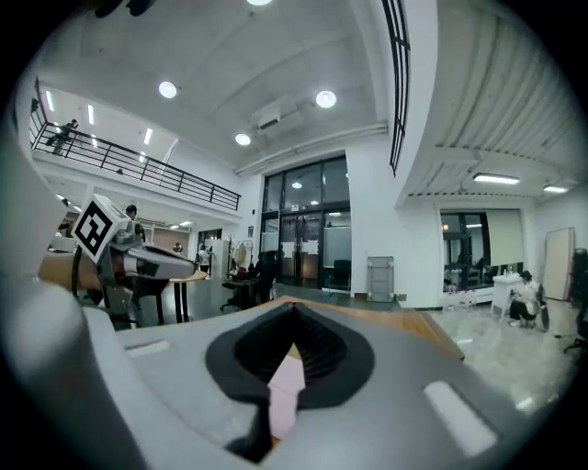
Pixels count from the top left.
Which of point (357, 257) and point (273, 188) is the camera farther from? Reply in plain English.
Point (273, 188) is further.

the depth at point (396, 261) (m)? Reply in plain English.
2.98m from the camera.

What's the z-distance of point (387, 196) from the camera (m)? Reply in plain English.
Depth: 3.29m.

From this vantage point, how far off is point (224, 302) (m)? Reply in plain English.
The camera is 2.69m from point (224, 302).

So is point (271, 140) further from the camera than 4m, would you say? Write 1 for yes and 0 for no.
1

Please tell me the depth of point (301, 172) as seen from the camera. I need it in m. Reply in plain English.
Depth: 5.17m.

